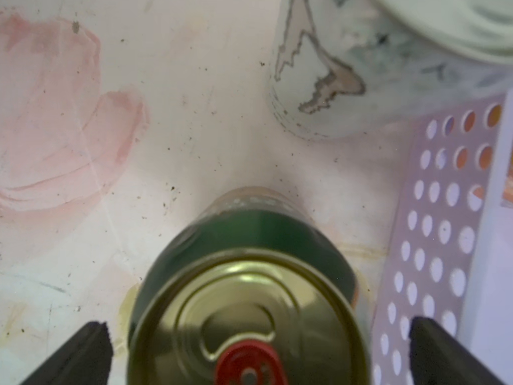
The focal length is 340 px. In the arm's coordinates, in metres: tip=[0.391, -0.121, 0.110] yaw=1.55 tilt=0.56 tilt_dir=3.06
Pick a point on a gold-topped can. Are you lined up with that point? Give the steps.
Gold-topped can: at (247, 376)
Where the gripper would land: (259, 339)
Error right in the picture ≈ -0.003 m
Error up in the picture ≈ 0.002 m
Picture right, in the arm's axes = (cos(yaw), sin(yaw)) = (cos(1.55), sin(1.55)) = (0.021, 1.000)
Picture up, in the arm's axes = (-sin(yaw), cos(yaw)) = (-1.000, 0.021)
Move = error right · picture right + error up · picture up = -0.003 · (0.021, 1.000) + 0.002 · (-1.000, 0.021) = (-0.002, -0.003) m
Goal = tip + move = (0.391, -0.121) + (-0.002, -0.003) = (0.389, -0.124) m
Distance to move = √((-0.002)² + (-0.003)²) = 0.004 m
Lined up (within 0.02 m)? 0.004 < 0.02, so yes
